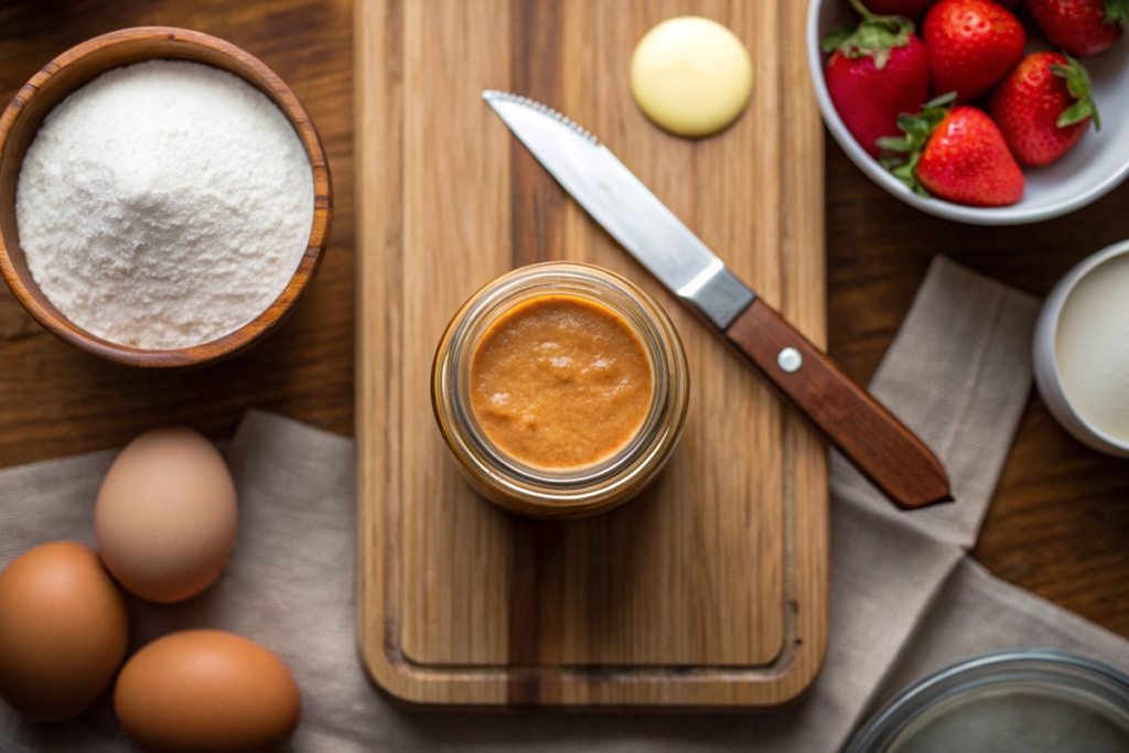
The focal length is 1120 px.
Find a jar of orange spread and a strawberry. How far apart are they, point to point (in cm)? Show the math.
Jar of orange spread: at (560, 390), depth ~ 32.6 cm
Strawberry: at (955, 156), depth ~ 35.7 cm
Difference across the image ~ 14.6 cm
Depth difference = 35.7 - 32.6 = 3.1 cm
Distance = sqrt(difference across the image**2 + depth difference**2) = sqrt(14.6**2 + 3.1**2) = 14.9 cm
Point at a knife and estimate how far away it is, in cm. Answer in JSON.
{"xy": [726, 303], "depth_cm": 35.9}
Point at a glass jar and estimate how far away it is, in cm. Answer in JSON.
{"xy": [567, 481], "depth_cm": 31.4}
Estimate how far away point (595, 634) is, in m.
0.365
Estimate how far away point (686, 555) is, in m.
0.367
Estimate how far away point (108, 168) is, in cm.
33.9
